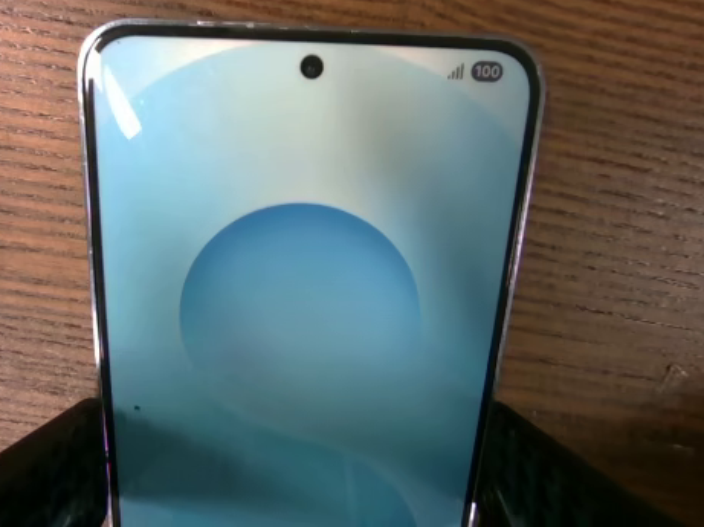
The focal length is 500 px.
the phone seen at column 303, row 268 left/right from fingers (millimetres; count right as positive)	2
